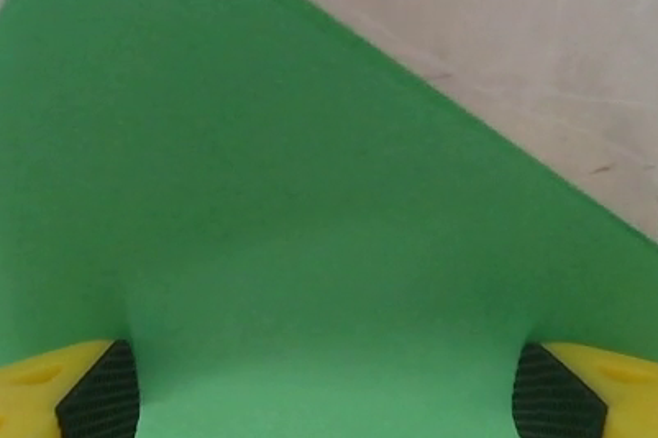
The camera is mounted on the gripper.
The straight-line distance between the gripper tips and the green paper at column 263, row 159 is 3 centimeters.
